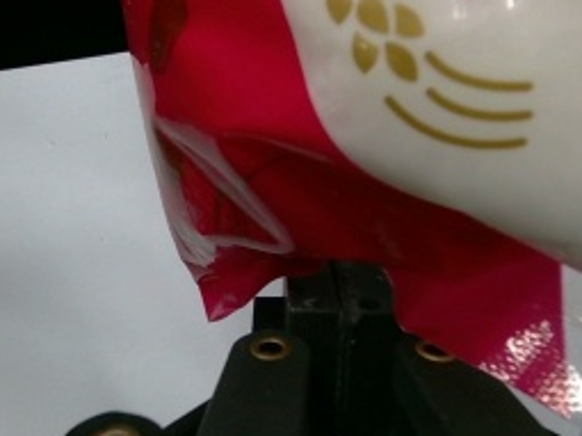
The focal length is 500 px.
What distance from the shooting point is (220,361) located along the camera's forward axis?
0.186m

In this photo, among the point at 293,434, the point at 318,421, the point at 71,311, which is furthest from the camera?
the point at 71,311

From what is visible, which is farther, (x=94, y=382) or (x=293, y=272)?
(x=94, y=382)

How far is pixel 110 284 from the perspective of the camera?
0.695 feet

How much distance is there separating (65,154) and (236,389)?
263 millimetres

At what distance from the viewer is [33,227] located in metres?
0.236

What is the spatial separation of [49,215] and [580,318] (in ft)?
0.840

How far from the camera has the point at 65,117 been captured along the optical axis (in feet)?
1.052

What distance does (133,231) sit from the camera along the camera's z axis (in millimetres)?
240

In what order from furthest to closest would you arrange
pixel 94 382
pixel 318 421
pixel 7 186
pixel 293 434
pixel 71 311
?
pixel 7 186 → pixel 71 311 → pixel 94 382 → pixel 318 421 → pixel 293 434

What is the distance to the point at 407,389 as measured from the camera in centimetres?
7.0

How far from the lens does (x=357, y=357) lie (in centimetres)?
7.9

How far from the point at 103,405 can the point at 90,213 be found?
4.35 inches

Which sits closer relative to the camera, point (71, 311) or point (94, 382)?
point (94, 382)

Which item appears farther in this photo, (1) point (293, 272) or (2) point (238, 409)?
(1) point (293, 272)

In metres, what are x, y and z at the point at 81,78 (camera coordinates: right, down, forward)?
(-0.158, -0.105, 0.369)

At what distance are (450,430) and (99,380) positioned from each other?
0.151 m

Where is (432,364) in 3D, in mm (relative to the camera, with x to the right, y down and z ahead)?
(20, 21, 71)

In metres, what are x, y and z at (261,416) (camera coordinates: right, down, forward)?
(-0.004, 0.024, 0.059)

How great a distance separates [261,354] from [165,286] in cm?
15.0

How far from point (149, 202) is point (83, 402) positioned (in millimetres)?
117

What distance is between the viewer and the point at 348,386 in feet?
0.262

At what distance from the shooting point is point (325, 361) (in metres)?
0.080
